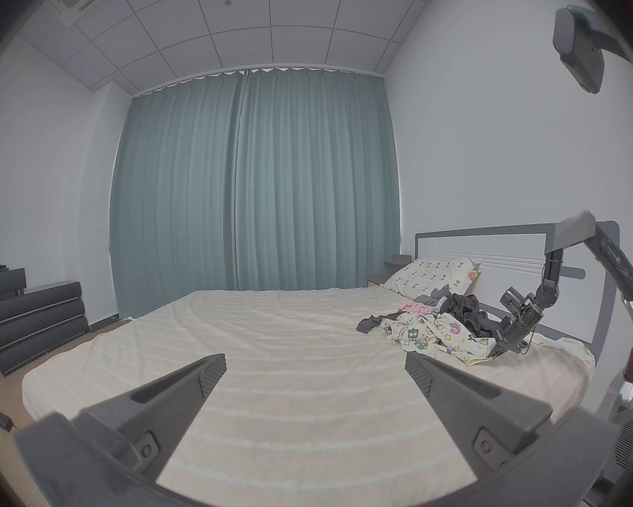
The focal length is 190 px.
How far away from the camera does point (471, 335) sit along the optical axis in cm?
50.5

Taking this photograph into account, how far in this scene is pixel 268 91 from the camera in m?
1.68

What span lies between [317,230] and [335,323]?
1.12 metres

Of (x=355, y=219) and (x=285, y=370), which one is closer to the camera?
(x=285, y=370)

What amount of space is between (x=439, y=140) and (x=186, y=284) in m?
2.61

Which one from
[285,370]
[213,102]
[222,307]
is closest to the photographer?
[285,370]

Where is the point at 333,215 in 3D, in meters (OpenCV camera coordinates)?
(0.166, -0.366, 1.817)

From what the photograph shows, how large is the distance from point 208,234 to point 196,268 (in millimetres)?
365

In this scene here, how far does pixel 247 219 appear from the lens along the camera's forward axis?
5.642 feet

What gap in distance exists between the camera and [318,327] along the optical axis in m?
0.79

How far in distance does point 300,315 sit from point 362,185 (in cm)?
148.3

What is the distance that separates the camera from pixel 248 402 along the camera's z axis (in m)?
0.35

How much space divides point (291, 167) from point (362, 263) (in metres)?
1.19

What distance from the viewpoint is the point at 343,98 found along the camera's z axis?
1.79m

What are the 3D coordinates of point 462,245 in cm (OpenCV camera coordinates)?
(93.4, -6.2, 101.9)

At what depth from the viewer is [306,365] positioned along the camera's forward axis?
1.679 ft

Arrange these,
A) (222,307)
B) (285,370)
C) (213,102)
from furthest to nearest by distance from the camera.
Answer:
1. (213,102)
2. (222,307)
3. (285,370)

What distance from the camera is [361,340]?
0.66 m

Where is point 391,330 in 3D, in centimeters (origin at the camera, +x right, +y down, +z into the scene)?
(30.0, 30.5, 68.8)

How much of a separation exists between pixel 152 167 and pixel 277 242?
5.555 feet

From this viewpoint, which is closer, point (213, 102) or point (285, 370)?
point (285, 370)

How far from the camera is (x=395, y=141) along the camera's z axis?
1.84m
